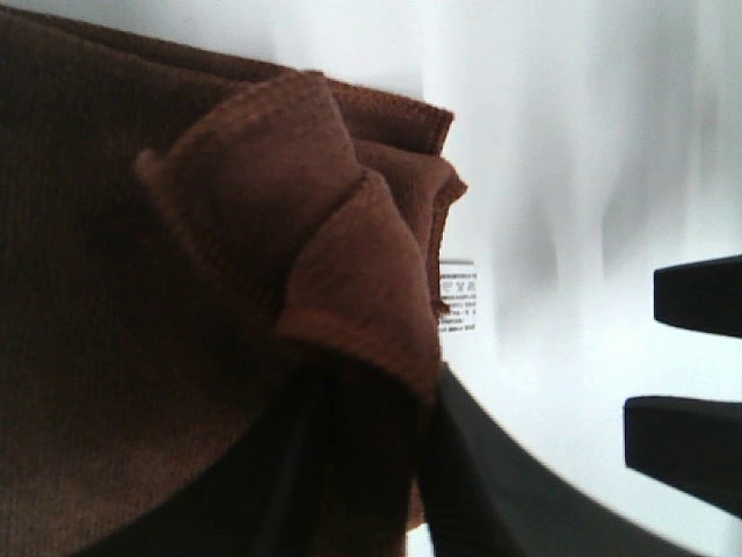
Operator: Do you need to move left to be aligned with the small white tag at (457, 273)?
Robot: no
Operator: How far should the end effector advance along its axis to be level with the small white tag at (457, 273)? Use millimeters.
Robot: about 85 millimeters
